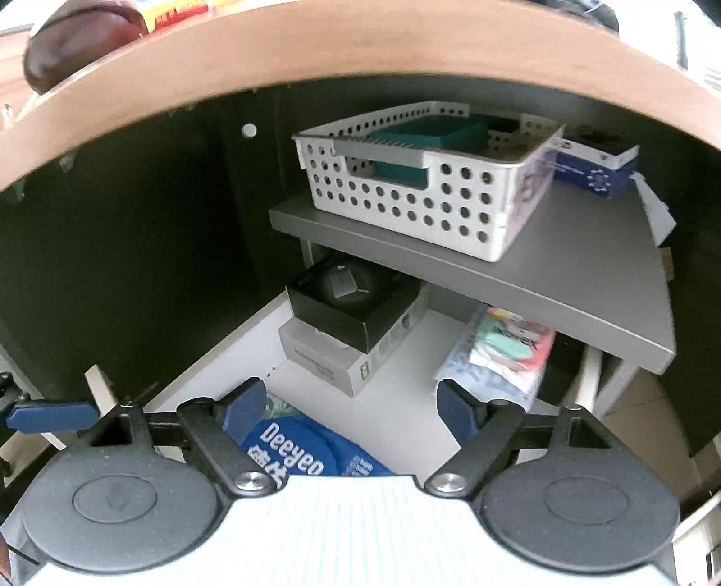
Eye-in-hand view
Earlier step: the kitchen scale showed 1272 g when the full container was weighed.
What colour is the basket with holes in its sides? White
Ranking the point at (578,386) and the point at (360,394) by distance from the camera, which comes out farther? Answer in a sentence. The point at (360,394) is further.
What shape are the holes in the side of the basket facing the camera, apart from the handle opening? They are round.
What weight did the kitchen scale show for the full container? The scale showed 1272 g.
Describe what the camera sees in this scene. The camera looks into a dark-sided cabinet under a curved wooden top, with the gripper's two fingers in the foreground. A perforated basket sits on a grey shelf with a small box behind it. Below the shelf are two boxes, one on top of the other, and some packets, including one with Deeyeo printed on it.
